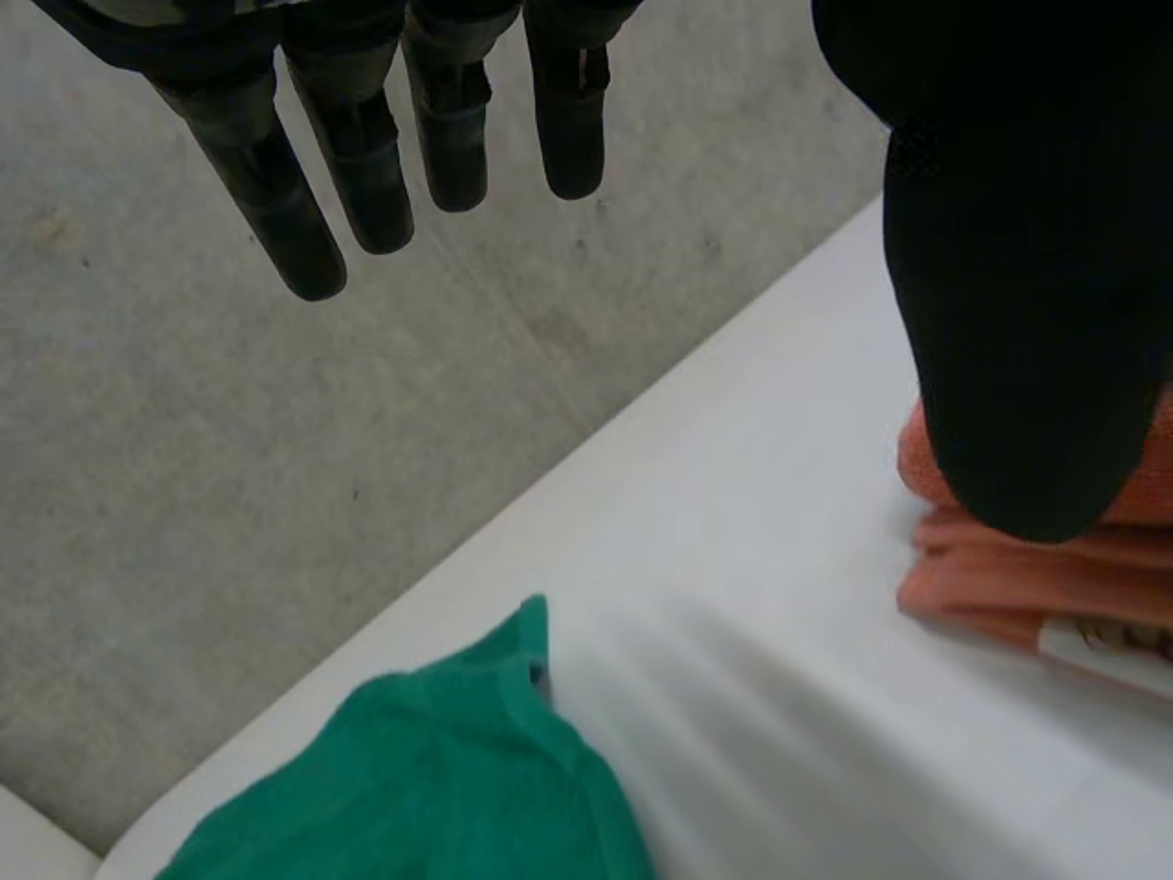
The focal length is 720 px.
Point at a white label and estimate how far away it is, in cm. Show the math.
Location: (1129, 655)
Edge pixels: (1103, 675), (1121, 623)
Apparent size = sqrt((1121 - 1103)**2 + (675 - 623)**2) = 55 px
True size ~ 1.5 cm
Depth = focal length * true size / apparent size = 720 * 1.5 / 55 = 19.6 cm
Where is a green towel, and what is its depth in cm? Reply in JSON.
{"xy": [446, 774], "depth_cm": 36.2}
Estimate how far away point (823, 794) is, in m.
0.23
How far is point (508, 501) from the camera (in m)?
0.69
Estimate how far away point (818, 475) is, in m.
0.39
